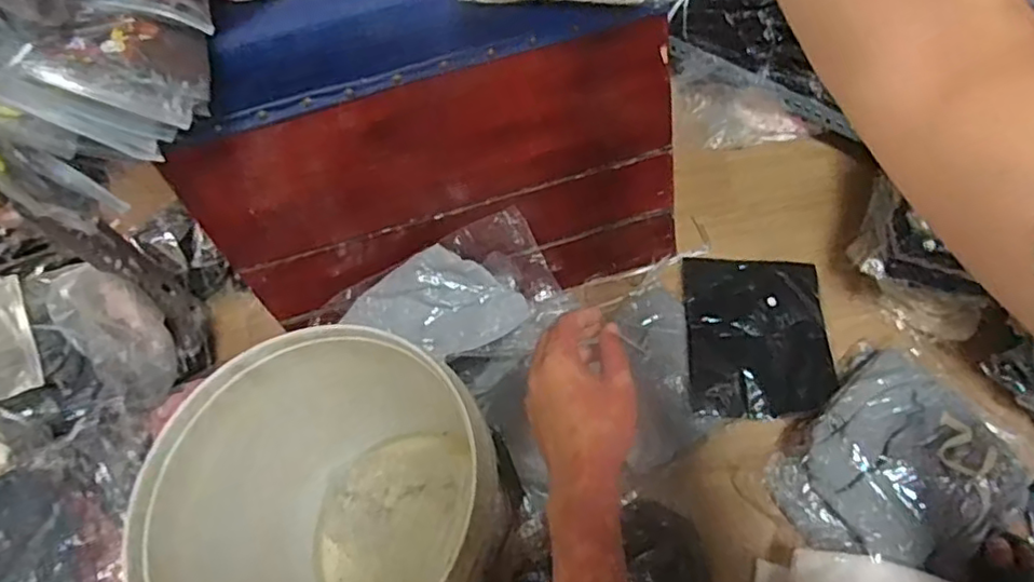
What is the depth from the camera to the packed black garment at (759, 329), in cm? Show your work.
Opposite edges: (758, 260), (758, 420)
Real span parallel to the image plane ≈ 23.6 cm
Apparent span = 420 - 260 = 160 px
Focal length ≈ 640 px
Depth = focal length · real span / apparent span = 640 · 23.6 / 160 = 94.4 cm
